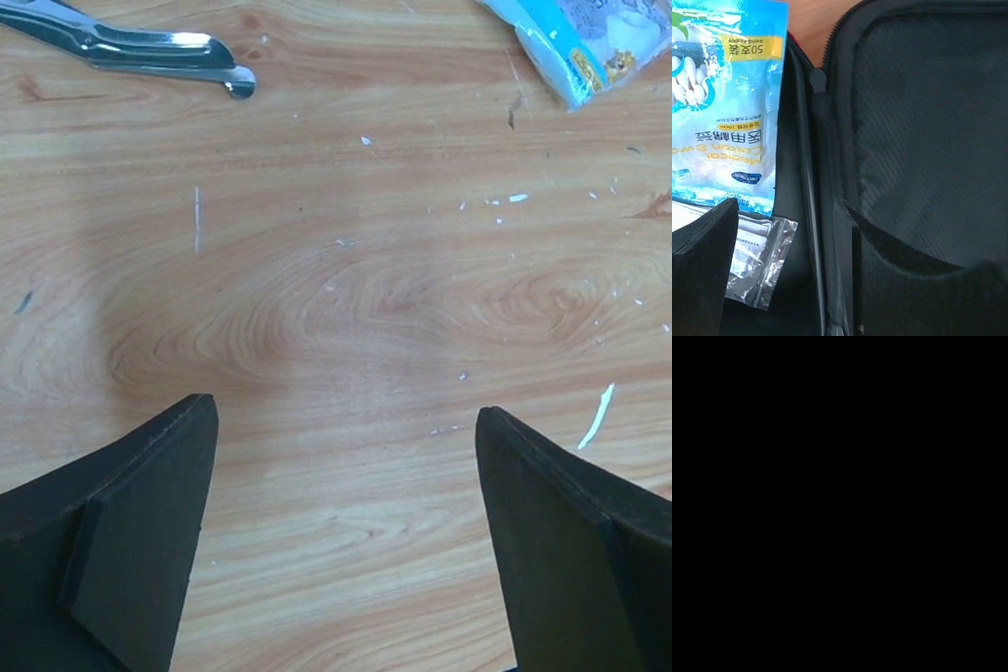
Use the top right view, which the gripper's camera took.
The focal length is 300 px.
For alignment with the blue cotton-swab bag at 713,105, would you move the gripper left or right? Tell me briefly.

Left.

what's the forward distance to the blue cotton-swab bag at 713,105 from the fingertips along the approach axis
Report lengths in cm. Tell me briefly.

6.5 centimeters from the fingertips.

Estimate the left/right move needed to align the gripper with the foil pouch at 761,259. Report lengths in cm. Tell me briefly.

Around 2.5 centimeters to the left.

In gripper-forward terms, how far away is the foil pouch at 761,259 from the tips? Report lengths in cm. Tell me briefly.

About 2.7 centimeters, forward only.

